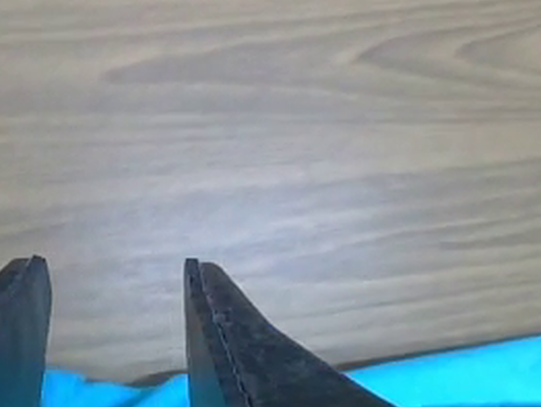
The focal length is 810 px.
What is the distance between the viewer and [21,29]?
25.1 cm

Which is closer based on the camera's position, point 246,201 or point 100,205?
point 100,205

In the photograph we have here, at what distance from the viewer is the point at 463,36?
0.33m

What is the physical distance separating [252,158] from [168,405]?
0.09 meters

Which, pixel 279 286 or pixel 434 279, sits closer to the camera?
pixel 279 286

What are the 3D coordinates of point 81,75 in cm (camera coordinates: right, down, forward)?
(-6.2, -4.2, 25.9)

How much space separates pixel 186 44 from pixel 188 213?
5.8 centimetres

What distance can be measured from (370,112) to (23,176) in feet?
0.43

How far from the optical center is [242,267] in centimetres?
28.3

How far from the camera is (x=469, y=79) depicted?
330 mm

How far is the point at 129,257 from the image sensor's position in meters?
0.26

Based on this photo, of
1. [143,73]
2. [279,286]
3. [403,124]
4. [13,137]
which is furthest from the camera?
[403,124]

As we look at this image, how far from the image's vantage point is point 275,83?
0.29 m

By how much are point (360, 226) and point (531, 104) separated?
0.310 feet

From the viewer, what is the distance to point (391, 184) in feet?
1.02

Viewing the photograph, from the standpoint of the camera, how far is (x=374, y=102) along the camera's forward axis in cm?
31.0

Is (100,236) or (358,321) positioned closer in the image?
(100,236)

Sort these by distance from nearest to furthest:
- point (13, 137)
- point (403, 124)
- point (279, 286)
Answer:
point (13, 137), point (279, 286), point (403, 124)

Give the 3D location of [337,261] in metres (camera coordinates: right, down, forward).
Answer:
(0.023, 0.021, 0.300)

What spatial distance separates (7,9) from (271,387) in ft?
0.66

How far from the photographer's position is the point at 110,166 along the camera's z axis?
26.3 centimetres

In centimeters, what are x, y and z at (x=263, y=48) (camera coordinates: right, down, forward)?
(-0.3, -5.5, 28.9)

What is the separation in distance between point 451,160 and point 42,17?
164mm
